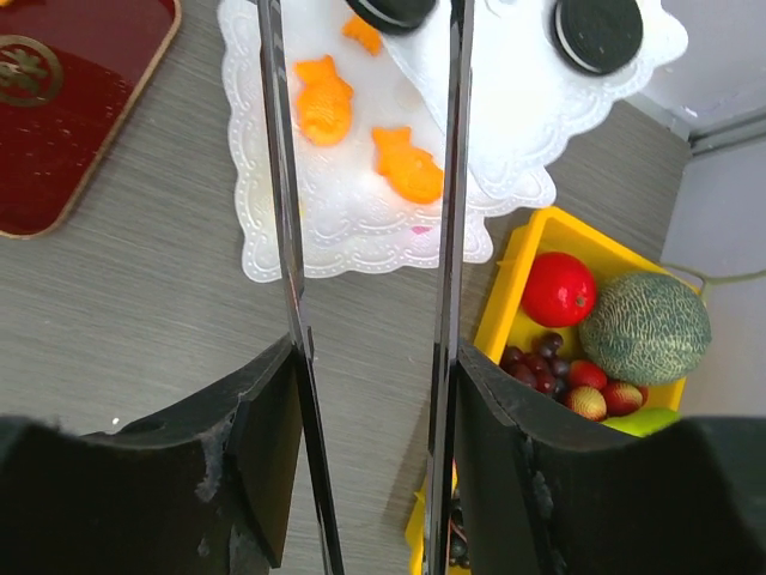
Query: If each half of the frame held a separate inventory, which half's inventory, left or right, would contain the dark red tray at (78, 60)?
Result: Left.
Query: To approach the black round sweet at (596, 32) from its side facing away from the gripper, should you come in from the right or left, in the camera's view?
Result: Right.
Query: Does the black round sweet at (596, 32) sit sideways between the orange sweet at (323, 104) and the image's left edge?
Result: No.
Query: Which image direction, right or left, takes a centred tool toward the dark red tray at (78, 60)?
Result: Left.
